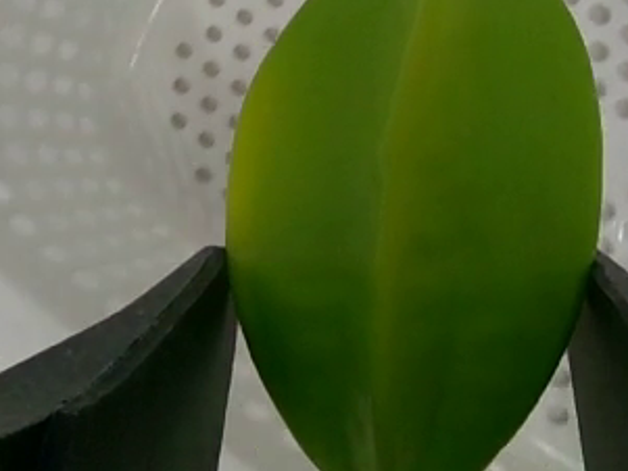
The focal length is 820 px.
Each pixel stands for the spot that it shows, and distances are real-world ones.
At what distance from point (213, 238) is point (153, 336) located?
0.185 m

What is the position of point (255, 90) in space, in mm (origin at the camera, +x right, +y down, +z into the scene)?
(-9, -24, 135)

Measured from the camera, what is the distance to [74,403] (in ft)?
0.279

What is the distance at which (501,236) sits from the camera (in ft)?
0.397

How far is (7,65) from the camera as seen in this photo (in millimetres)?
246

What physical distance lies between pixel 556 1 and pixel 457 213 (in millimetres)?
41

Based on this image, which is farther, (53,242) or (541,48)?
(53,242)

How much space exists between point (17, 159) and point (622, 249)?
7.32 inches

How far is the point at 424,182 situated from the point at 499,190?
1.2cm

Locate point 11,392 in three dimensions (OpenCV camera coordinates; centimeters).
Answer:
(-3.0, 1.6, 8.9)

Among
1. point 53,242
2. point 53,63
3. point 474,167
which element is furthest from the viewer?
point 53,63

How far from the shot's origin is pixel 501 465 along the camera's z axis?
0.257 meters

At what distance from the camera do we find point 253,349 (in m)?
0.136

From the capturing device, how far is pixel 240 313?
0.136 metres

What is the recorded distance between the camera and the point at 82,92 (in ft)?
0.905

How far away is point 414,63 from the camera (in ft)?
0.384

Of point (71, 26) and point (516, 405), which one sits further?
point (71, 26)

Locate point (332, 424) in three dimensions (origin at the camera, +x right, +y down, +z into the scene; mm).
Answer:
(3, 28, 127)

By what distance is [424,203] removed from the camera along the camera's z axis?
0.385 ft

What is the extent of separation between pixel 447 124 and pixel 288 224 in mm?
28

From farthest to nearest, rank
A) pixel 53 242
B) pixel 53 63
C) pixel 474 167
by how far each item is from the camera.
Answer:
pixel 53 63 > pixel 53 242 > pixel 474 167
